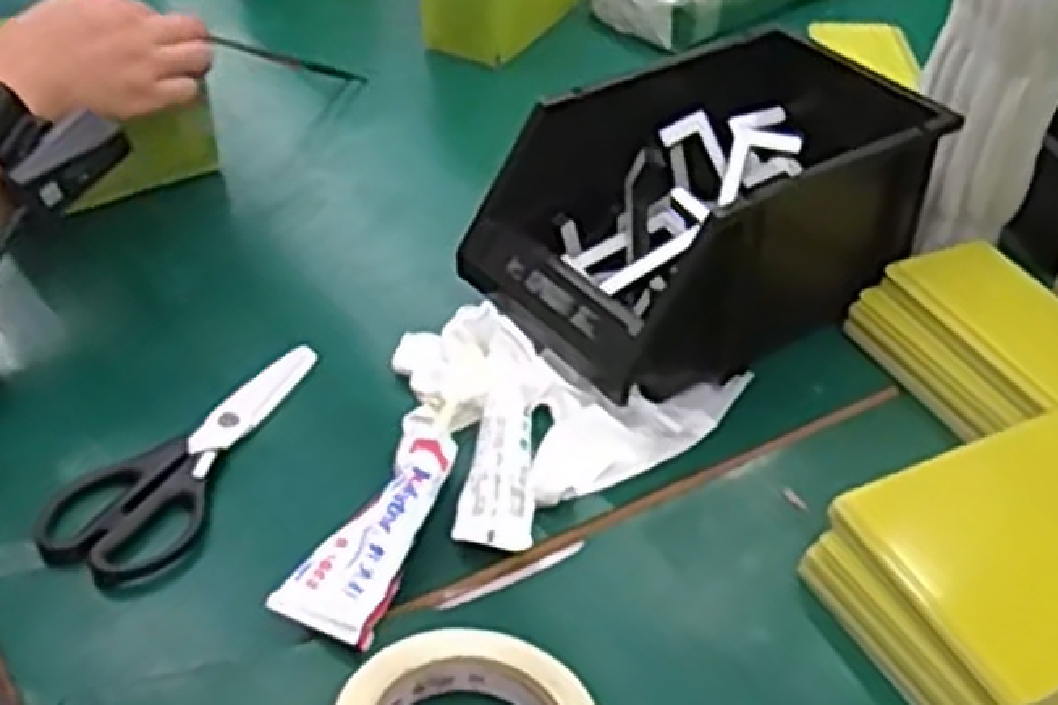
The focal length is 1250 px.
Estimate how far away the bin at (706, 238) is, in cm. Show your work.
Opposite edges: (804, 38), (609, 401)
Physical size parallel to the image plane ≈ 24.8 cm
Apparent size = √((804 - 609)² + (401 - 38)²) = 412 px
Depth = focal length · physical size / apparent size = 1250 · 24.8 / 412 = 75.2 cm
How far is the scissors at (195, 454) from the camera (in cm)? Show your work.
Opposite edges: (34, 535), (318, 360)
Physical size parallel to the image plane ≈ 18.0 cm
Apparent size = √((318 - 34)² + (535 - 360)²) = 334 px
Depth = focal length · physical size / apparent size = 1250 · 18.0 / 334 = 67.4 cm
